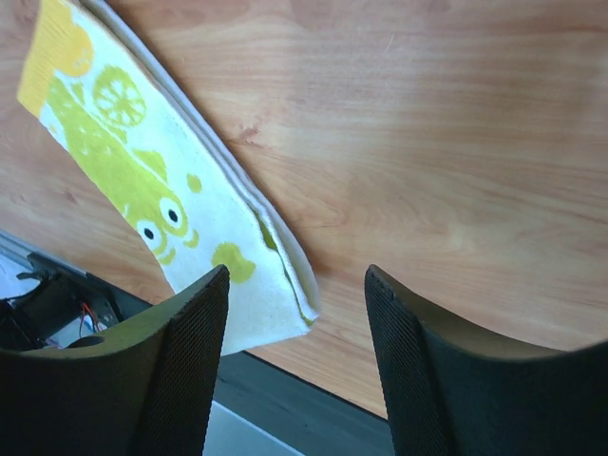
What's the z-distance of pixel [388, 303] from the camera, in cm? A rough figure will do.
11 cm

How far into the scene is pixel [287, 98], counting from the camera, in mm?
174 mm

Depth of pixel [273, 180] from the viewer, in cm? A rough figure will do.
21 cm

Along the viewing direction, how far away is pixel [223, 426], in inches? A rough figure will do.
18 in

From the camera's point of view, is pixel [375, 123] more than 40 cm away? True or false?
False

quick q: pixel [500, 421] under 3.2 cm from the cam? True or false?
False

